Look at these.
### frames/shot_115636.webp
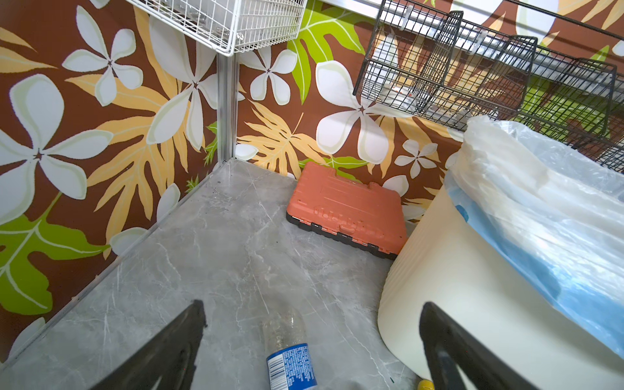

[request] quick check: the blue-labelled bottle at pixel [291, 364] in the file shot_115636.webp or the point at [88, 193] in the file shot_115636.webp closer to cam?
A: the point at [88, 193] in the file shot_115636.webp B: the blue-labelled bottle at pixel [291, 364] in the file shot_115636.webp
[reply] B
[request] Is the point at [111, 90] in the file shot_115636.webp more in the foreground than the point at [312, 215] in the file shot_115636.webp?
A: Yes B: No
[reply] A
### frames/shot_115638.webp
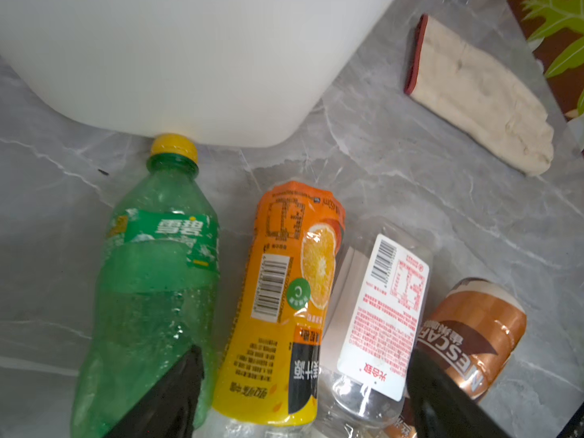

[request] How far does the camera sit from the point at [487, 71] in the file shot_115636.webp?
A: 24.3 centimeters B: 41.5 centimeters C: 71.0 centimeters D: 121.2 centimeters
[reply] B
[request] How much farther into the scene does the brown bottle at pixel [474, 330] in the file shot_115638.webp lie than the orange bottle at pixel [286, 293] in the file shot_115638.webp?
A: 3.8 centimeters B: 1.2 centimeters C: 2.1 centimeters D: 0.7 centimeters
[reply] A
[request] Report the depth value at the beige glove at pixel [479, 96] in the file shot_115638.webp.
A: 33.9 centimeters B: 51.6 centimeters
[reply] A
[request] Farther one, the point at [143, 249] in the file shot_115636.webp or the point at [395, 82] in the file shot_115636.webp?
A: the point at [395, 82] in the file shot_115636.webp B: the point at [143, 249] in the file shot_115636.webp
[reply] A
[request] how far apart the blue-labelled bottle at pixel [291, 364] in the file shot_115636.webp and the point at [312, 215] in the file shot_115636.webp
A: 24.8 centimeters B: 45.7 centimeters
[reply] A
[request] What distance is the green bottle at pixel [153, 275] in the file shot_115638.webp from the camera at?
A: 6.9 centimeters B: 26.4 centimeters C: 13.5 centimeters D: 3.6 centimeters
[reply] C
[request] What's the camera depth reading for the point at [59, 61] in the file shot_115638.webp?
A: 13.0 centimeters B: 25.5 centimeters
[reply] A
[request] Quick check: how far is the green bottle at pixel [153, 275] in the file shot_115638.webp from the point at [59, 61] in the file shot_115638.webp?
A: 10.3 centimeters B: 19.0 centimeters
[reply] A
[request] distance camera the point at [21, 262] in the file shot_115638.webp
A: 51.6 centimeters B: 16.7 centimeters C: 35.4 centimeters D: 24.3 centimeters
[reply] B
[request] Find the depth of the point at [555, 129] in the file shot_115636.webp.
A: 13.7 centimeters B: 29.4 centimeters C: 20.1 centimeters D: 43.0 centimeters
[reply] D
